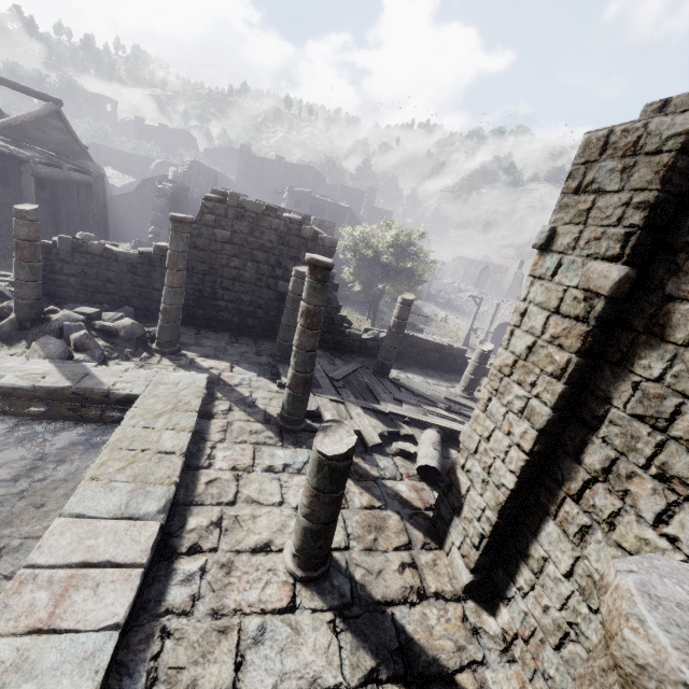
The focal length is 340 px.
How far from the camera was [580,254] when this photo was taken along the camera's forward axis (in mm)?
4117

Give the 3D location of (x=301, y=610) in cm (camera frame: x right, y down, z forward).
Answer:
(-55, 342, 442)

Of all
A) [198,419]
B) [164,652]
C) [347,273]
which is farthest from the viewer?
[347,273]

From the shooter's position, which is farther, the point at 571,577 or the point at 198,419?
the point at 198,419

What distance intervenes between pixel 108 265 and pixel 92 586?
35.0ft

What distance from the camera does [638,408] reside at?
3.60 m

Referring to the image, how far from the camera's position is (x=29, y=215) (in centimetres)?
841

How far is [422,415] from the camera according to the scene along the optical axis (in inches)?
394

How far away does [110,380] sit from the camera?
762cm

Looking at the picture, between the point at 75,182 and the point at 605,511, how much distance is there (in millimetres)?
25671

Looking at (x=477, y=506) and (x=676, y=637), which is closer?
(x=676, y=637)

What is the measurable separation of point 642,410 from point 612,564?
3471mm

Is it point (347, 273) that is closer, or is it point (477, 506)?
point (477, 506)

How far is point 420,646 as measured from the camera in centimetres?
441

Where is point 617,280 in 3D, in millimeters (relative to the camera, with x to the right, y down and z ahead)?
(2881, -676, 3637)

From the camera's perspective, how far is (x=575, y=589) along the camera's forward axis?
156 inches

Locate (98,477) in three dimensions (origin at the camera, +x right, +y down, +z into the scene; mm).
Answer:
(-3629, 1961, 5082)

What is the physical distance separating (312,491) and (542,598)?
319cm

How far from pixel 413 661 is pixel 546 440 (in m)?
3.18

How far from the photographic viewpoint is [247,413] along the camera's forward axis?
8.23 meters

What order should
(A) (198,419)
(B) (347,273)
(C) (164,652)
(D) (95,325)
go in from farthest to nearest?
(B) (347,273) → (D) (95,325) → (A) (198,419) → (C) (164,652)

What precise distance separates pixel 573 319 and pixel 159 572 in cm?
601

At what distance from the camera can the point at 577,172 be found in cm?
431
